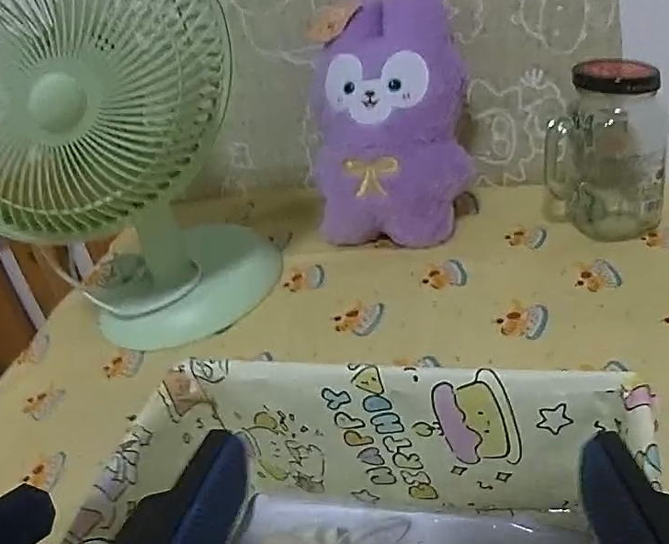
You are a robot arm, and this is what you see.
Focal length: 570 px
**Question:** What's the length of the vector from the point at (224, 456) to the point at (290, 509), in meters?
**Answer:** 0.184 m

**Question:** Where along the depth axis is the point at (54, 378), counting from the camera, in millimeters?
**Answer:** 422 mm

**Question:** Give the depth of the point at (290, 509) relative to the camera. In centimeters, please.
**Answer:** 26.4 cm

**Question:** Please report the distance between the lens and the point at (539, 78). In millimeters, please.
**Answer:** 480 mm

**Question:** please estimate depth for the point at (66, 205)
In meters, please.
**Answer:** 0.329 m

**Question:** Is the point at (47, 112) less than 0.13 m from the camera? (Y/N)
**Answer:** N

